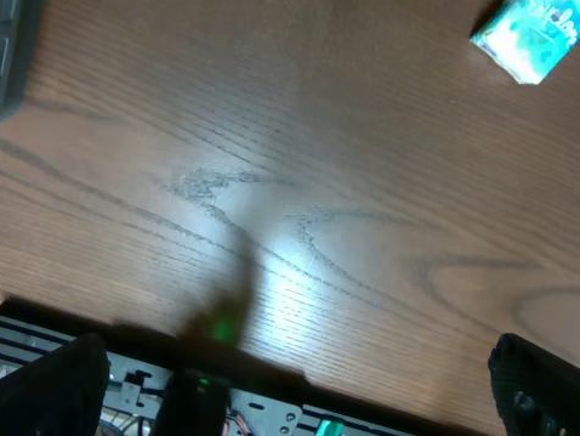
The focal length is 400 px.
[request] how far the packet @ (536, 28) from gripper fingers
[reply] About 262 millimeters
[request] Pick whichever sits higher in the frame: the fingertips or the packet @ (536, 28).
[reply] The packet @ (536, 28)
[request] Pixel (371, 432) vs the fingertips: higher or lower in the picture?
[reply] Lower
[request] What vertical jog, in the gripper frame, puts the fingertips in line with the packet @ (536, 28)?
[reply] Up 71 millimeters
